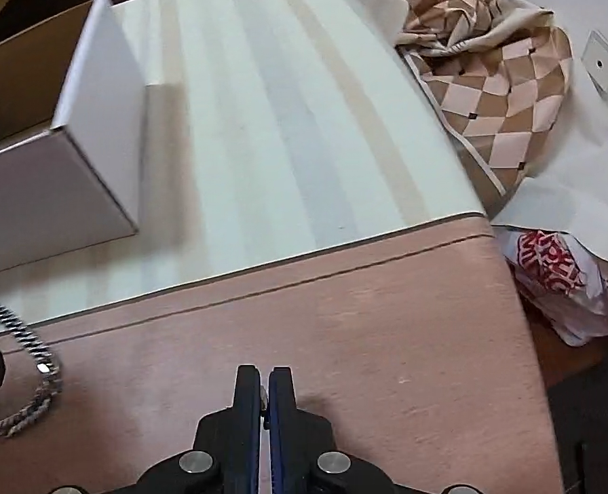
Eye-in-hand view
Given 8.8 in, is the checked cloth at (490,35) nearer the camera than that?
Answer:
no
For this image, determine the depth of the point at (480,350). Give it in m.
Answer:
Roughly 0.144 m.
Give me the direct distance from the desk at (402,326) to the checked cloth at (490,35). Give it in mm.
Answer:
About 585 mm.
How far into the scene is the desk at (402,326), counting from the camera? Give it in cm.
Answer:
It's about 15.1 cm away.
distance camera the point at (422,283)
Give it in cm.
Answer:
Its depth is about 15.9 cm.
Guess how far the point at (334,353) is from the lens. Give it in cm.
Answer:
I'd say 14.8 cm.
